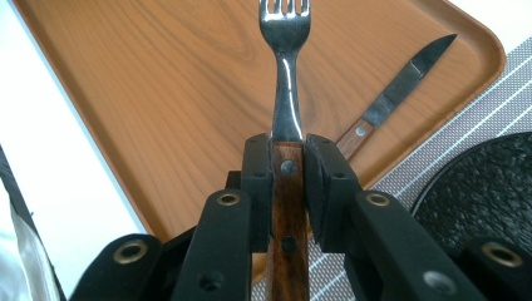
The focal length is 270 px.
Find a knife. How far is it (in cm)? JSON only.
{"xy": [407, 79], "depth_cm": 18.7}
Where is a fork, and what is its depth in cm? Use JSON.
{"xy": [285, 26], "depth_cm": 10.8}
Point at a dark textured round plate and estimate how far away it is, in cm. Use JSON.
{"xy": [473, 203], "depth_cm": 14.6}
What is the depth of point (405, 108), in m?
0.184
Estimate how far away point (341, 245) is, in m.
0.079
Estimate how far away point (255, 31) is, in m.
0.213
